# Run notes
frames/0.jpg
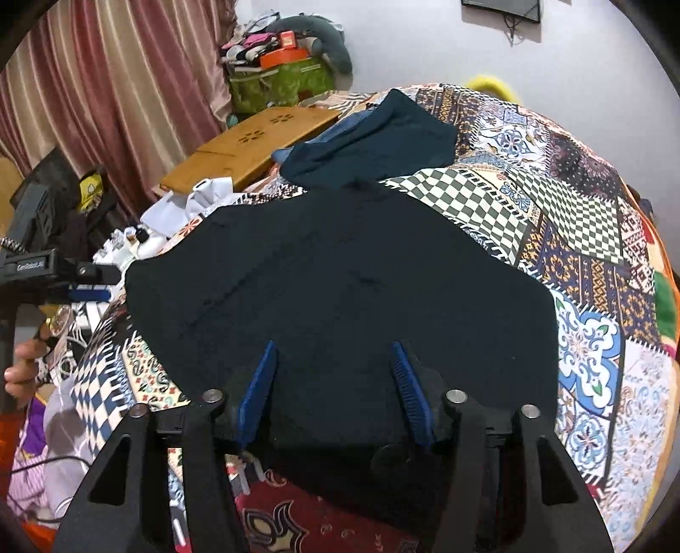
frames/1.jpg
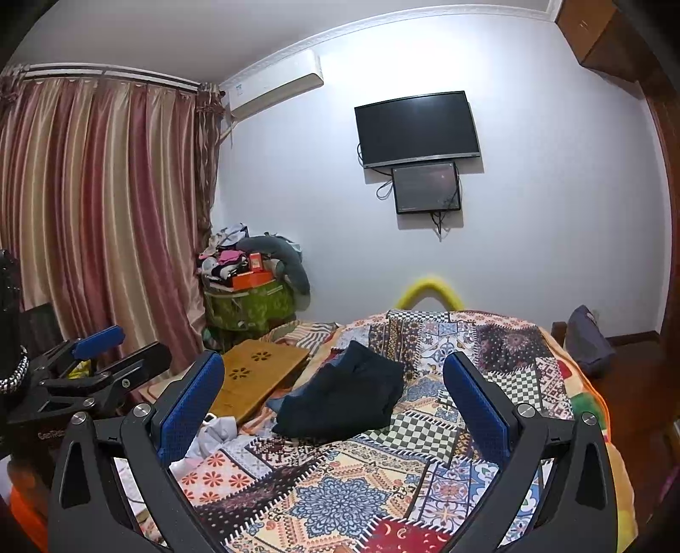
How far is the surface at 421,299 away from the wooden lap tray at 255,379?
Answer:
~1.178 metres
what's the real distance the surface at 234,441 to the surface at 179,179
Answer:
~1.918 metres
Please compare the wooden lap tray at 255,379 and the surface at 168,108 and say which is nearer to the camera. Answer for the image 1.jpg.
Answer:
the wooden lap tray at 255,379
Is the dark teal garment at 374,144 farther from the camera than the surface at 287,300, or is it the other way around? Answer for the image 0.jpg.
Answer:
the dark teal garment at 374,144
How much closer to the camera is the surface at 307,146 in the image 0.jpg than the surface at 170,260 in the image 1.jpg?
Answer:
1.173 metres
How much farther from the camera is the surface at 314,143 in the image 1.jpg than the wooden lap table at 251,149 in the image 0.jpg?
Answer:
1.069 metres
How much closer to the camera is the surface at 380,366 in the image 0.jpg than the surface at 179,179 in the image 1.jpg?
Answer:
1.552 metres
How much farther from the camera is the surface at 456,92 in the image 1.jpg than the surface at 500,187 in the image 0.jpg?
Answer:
0.851 metres
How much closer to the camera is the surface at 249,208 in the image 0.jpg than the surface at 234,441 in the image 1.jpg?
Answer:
0.164 metres
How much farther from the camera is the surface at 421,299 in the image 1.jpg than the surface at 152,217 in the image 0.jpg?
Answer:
0.955 metres
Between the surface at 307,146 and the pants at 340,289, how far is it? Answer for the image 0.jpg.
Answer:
~0.379 metres
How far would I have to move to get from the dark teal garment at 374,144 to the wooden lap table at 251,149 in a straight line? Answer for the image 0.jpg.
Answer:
~0.347 metres
